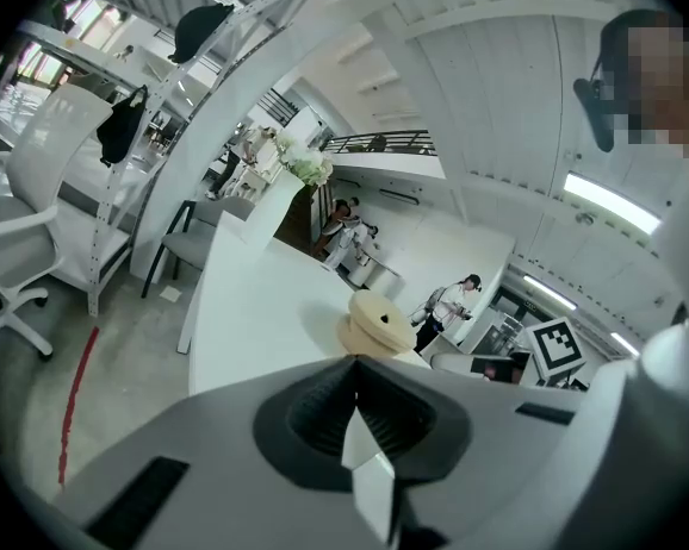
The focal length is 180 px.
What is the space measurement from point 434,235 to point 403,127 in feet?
13.112

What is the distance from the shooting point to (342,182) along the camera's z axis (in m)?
5.326

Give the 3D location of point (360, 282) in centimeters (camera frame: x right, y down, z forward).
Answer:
(34.7, 17.0, 385.8)

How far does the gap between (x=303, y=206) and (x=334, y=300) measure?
13.539ft

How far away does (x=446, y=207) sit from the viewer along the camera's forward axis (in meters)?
3.228

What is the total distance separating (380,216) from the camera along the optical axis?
13.664 ft

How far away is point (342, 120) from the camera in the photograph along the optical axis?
16.687 ft

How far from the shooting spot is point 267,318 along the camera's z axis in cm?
26.4

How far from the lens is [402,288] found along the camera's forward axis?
339.9 cm

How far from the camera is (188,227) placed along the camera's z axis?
923 millimetres

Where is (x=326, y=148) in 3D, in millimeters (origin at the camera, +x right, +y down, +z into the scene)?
(-682, -4425, 5413)

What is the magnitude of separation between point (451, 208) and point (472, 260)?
3.777 feet

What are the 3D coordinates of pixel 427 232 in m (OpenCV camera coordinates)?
(1.698, -0.862, 3.397)

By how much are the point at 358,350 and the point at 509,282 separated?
550.2 cm

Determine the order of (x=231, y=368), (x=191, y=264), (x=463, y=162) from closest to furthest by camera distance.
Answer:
1. (x=231, y=368)
2. (x=191, y=264)
3. (x=463, y=162)

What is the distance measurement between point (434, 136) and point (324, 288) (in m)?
2.278

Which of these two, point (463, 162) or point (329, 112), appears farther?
point (329, 112)

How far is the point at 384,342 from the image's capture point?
0.945ft

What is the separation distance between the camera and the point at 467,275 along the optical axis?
275.1cm

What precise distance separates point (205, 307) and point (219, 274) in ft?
0.318

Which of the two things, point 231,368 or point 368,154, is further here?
point 368,154

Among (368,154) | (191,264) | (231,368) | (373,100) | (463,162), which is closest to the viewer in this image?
(231,368)

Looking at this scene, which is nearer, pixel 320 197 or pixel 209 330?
pixel 209 330
